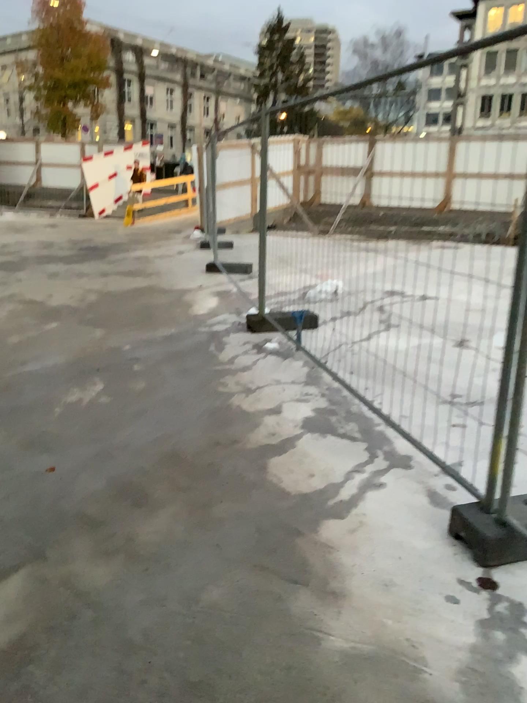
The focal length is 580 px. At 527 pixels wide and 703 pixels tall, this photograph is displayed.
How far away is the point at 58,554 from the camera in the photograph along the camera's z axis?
7.56 feet

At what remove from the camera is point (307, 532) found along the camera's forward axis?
2465 mm

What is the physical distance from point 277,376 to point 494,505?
2138 mm

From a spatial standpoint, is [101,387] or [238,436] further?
[101,387]

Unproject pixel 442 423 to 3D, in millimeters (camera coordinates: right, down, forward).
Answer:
(1064, 469, 3453)

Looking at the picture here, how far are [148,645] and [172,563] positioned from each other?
1.35 feet

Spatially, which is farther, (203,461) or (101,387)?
(101,387)

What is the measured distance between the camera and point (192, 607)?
6.68 ft

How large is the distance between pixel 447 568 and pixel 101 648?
4.23 feet

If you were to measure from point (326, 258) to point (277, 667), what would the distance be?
2.72 meters

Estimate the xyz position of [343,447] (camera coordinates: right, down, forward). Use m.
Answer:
(0.45, 0.58, 3.24)

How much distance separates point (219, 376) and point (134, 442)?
113cm

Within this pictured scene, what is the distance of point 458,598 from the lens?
2.08 m

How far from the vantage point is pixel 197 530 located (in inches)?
97.6

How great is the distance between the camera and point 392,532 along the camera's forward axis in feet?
8.07

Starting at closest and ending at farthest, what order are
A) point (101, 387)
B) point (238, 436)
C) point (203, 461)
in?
point (203, 461) < point (238, 436) < point (101, 387)

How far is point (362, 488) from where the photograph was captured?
282 centimetres

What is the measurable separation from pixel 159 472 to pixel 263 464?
539 mm

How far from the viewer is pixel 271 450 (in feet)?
10.5

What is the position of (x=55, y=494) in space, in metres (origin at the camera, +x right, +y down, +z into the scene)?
(-0.97, 0.71, 2.73)

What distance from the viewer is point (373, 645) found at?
6.15ft

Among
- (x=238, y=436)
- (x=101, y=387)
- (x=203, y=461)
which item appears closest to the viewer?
(x=203, y=461)
